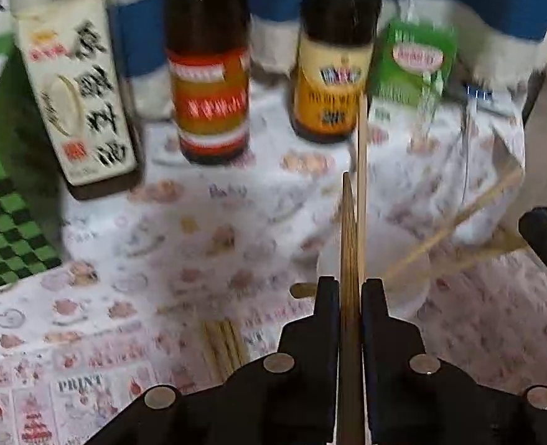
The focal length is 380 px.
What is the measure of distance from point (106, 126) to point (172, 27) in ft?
0.269

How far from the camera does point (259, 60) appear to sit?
0.308 meters

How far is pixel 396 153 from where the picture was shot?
353 millimetres

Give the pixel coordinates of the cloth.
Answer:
[36,366]

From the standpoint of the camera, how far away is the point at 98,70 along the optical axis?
215 mm

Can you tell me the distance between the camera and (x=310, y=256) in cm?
43.0

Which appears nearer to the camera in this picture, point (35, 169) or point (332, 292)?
point (332, 292)

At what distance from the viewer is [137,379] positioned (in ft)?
1.114

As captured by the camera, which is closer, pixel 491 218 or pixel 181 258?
pixel 181 258

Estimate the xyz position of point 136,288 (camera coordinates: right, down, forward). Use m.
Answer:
(-0.132, 0.064, 0.345)

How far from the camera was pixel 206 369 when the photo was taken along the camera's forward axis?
1.153ft

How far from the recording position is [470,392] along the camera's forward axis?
2.63 inches

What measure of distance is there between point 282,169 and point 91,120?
0.528 feet

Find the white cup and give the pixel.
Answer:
(409, 279)

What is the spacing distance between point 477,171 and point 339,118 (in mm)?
262

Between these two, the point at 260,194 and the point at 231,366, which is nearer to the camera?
the point at 260,194

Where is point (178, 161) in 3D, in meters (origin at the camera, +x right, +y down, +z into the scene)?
(-0.083, -0.051, 0.322)

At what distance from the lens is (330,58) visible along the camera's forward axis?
271 mm

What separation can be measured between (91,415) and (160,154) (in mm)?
259
